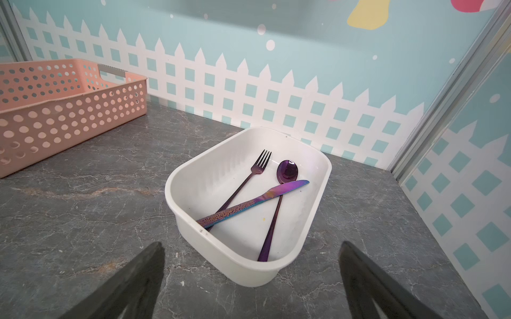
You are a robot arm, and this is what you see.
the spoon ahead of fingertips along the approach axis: 224 millimetres.
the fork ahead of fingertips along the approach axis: 240 millimetres.
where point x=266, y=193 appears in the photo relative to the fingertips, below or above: Above.
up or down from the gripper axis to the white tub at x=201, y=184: Down.
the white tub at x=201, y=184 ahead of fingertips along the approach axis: 158 millimetres.
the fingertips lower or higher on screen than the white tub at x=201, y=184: Lower.
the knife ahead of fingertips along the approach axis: 176 millimetres.
